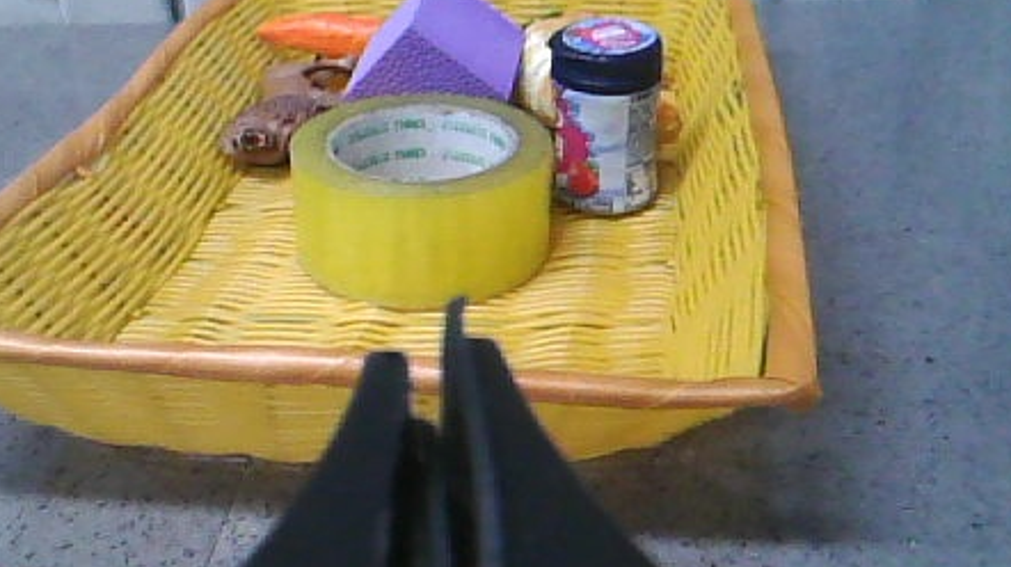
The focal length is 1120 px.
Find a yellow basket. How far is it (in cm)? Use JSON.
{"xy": [204, 396], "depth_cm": 34.3}
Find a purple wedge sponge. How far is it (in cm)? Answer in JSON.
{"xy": [442, 44], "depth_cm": 52.6}
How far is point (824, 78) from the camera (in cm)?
65.2
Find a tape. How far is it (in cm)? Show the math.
Location: (422, 197)
Edges: (293, 202), (552, 202)
Apparent size = 552 − 293 = 259 px
Actual size ≈ 10.5 cm
Depth = focal length × actual size ÷ apparent size = 1120 × 10.5 ÷ 259 = 45.4 cm
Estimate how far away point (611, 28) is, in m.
0.496
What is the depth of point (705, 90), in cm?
54.4
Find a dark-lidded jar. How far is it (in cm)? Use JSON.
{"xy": [609, 117], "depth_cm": 48.2}
